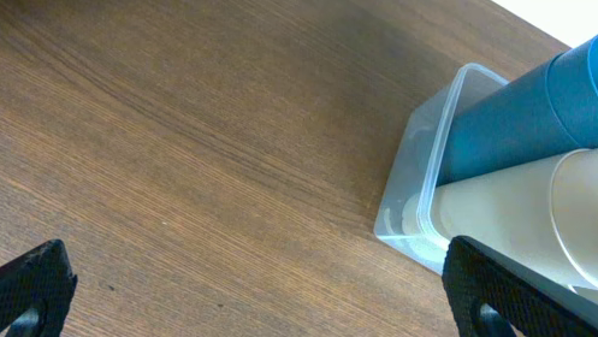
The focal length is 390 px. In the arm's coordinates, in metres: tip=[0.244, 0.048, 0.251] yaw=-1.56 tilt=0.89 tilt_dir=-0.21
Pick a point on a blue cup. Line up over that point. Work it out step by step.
Blue cup: at (569, 107)
Where the gripper would land: (177, 278)
Gap right in the image ~ 0.242 m
Gap up in the image ~ 0.108 m
Image right, in the arm's axes = (cos(yaw), sin(yaw)) = (cos(-1.56), sin(-1.56)) = (0.011, -1.000)
Image up, in the arm's axes = (-sin(yaw), cos(yaw)) = (1.000, 0.011)
Move = gap right * image right + gap up * image up = 0.242 * (0.011, -1.000) + 0.108 * (1.000, 0.011) = (0.111, -0.241) m
New position = tip + move = (0.244, 0.048) + (0.111, -0.241) = (0.355, -0.193) m
Length of the move = sqrt(0.111**2 + (-0.241)**2) = 0.265 m
Lined up already (within 0.02 m)? 0.265 >= 0.02, so no
